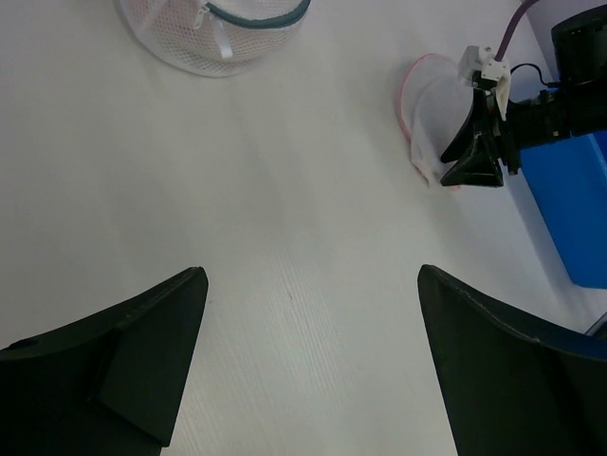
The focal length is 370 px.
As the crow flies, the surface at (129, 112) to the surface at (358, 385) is 0.373m.
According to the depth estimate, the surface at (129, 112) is 0.357m from the camera.
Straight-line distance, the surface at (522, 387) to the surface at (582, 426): 0.015m.
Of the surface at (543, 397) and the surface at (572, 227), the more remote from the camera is the surface at (572, 227).
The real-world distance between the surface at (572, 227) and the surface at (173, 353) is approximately 0.694m.
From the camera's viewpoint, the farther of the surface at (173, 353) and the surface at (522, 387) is the surface at (173, 353).
